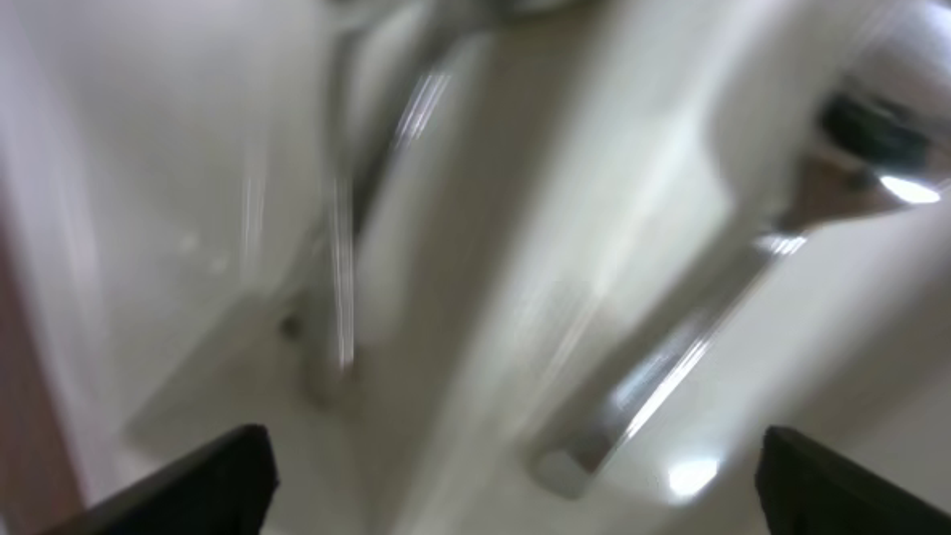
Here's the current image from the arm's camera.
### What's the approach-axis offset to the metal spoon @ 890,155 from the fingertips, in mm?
Along the gripper's pointing direction, the metal spoon @ 890,155 lies ahead of the fingertips by 27 mm.

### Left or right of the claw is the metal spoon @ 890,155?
To reach the metal spoon @ 890,155, the hand has to go right.

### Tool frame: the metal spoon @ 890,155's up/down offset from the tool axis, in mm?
The vertical component of the metal spoon @ 890,155's offset from the gripper axis, in the wrist image, is 48 mm up.

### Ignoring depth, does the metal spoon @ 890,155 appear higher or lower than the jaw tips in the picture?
The metal spoon @ 890,155 is higher in the picture.

